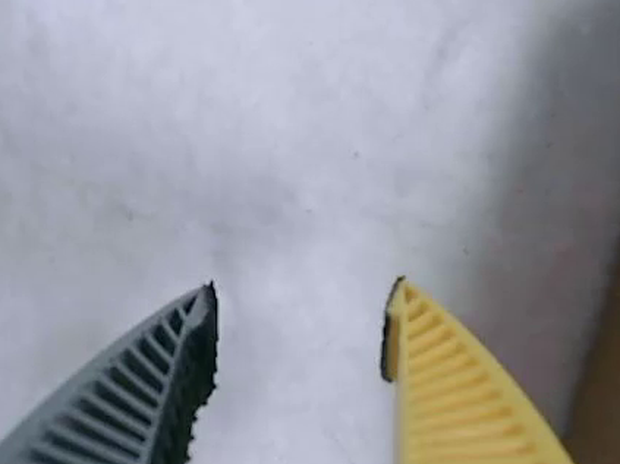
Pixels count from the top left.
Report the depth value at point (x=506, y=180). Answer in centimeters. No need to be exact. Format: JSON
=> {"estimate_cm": 15}
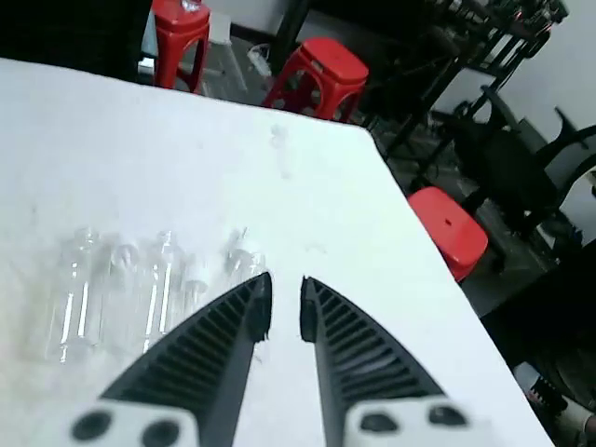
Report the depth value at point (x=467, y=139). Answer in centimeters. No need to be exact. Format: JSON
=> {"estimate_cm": 168}
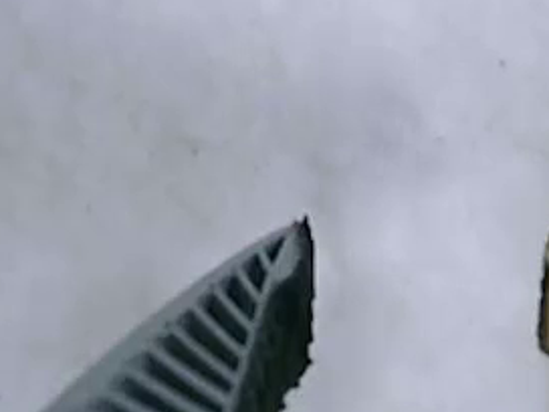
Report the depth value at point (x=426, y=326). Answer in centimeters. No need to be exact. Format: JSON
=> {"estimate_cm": 15}
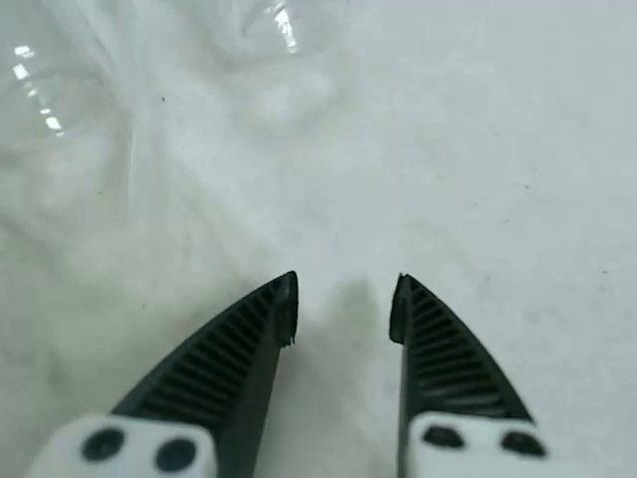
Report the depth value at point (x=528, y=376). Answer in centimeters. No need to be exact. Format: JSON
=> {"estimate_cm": 15}
